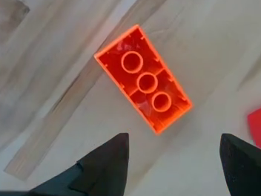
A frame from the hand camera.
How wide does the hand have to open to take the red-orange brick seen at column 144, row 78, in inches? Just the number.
1.2
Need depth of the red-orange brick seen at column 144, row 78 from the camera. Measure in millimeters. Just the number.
153
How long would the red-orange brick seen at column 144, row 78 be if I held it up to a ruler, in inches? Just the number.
2.5
